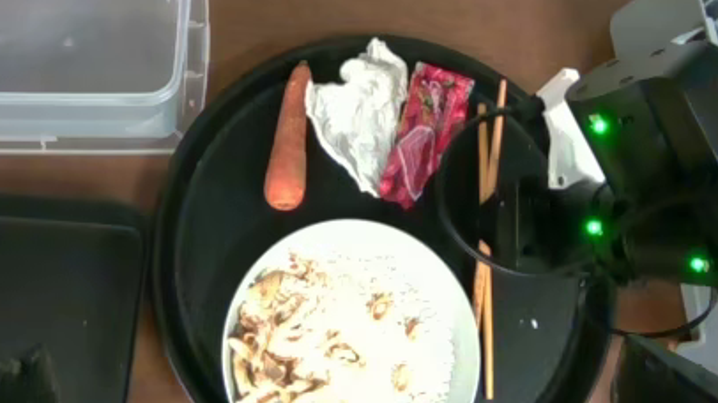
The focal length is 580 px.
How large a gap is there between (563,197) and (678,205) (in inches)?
3.67

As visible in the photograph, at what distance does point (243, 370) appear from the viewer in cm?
39.9

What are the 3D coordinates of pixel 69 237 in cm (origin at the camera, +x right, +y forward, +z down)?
(-21.2, 41.4, 2.6)

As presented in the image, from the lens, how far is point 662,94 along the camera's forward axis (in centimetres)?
25.5

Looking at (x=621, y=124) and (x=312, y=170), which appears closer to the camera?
(x=621, y=124)

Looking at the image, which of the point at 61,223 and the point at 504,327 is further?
the point at 504,327

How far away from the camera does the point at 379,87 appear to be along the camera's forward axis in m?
0.476

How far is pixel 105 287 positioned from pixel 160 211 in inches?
2.62

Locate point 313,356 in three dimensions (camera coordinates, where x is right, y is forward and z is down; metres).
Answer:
(-0.032, 0.413, 0.109)

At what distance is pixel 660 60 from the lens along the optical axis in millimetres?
269

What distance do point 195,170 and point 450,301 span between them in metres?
0.220

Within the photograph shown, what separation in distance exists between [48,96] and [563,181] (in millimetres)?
327

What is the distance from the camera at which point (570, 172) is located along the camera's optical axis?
1.226 ft

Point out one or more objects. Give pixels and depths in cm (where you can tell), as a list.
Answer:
- orange carrot stick (287, 136): 44.2 cm
- wooden chopsticks (487, 273)
- crumpled napkin (356, 114): 46.9 cm

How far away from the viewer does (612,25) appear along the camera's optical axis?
56.9 cm

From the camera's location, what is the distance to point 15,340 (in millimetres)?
390

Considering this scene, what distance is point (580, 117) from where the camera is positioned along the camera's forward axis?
28.5 centimetres

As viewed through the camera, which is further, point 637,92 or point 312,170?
point 312,170
